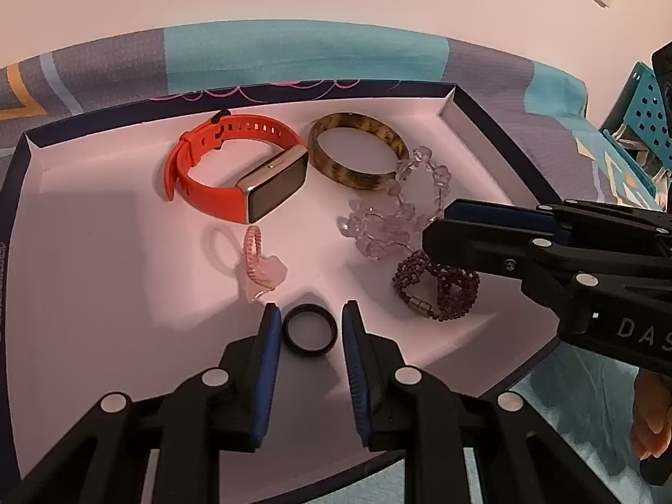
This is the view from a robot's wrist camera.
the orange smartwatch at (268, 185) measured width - 2.6 inches
